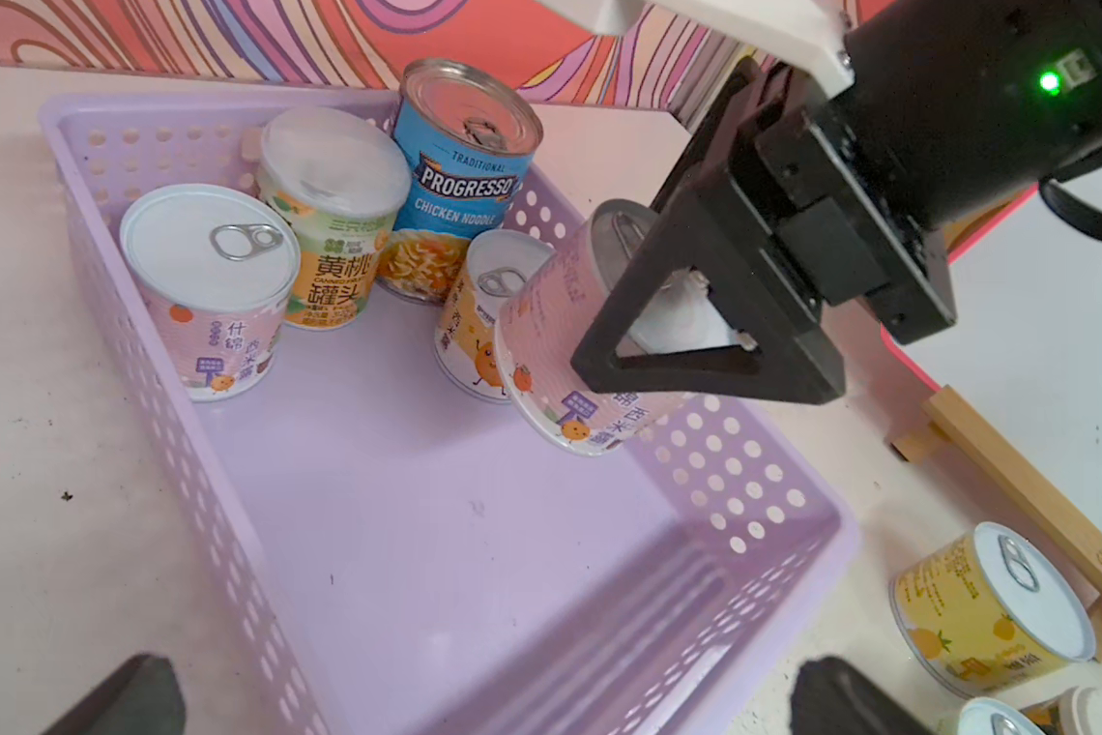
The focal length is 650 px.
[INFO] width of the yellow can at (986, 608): 9.6 centimeters.
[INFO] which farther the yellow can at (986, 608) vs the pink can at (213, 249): The yellow can.
